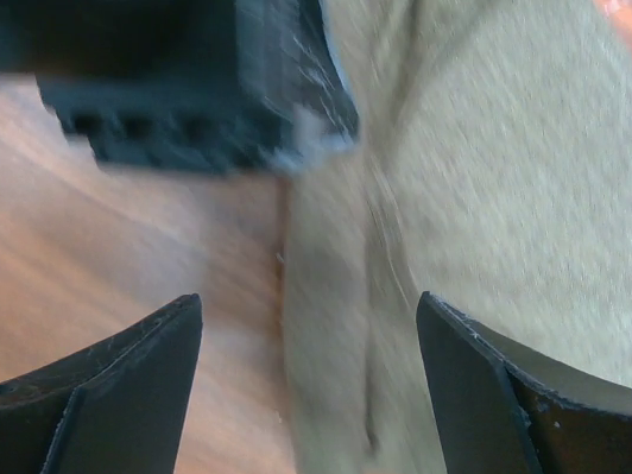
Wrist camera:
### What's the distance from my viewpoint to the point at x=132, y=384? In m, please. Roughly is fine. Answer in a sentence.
The z-distance from the camera to the point at x=132, y=384 is 0.09 m.

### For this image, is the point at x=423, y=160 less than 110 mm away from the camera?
no

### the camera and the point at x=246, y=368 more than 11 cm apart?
yes

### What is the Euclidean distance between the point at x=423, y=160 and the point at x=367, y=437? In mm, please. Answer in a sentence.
The segment joining the point at x=423, y=160 and the point at x=367, y=437 has a length of 137 mm.

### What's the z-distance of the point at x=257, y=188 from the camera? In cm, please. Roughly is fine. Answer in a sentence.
The estimated depth of the point at x=257, y=188 from the camera is 21 cm.

